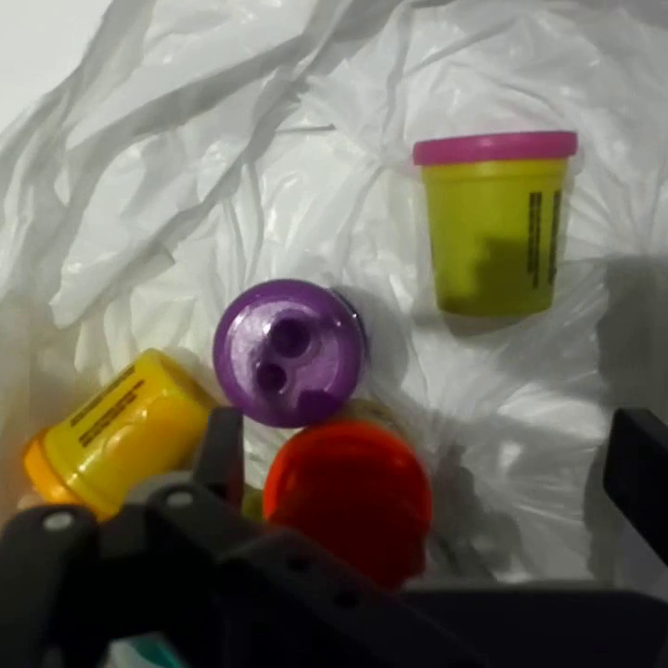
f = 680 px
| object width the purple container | 4 centimetres. |
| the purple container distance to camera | 20 centimetres. |
